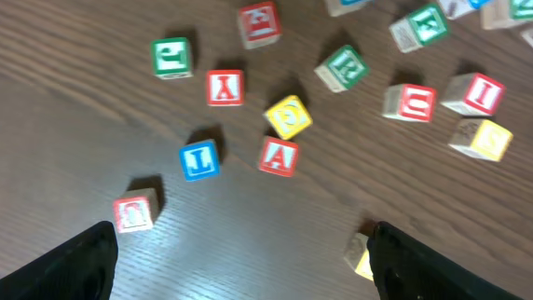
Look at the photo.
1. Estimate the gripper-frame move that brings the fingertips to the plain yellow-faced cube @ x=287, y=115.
Right 1.6 inches / down 1.2 inches / forward 6.9 inches
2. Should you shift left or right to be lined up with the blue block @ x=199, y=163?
Left
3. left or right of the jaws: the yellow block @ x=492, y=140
Right
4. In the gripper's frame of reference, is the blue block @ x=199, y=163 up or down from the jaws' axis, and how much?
Down 2.7 inches
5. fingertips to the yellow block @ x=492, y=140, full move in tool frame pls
Right 9.1 inches / down 2.2 inches / forward 6.8 inches
